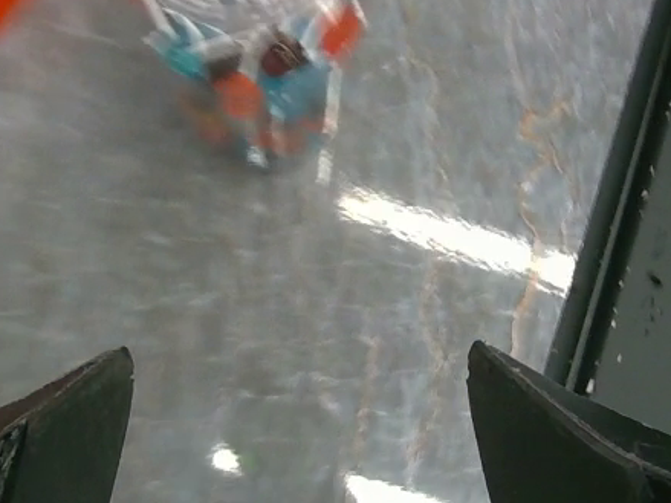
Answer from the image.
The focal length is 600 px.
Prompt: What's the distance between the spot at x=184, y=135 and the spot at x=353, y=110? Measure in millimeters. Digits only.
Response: 76

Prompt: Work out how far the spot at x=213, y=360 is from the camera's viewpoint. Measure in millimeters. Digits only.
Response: 252

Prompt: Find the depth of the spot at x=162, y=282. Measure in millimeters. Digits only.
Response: 254

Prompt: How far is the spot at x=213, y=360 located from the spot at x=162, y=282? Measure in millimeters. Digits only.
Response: 40

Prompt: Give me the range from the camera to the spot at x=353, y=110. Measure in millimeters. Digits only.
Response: 271

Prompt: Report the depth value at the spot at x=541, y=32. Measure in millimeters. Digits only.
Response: 284

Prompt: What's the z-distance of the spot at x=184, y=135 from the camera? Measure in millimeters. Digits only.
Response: 263

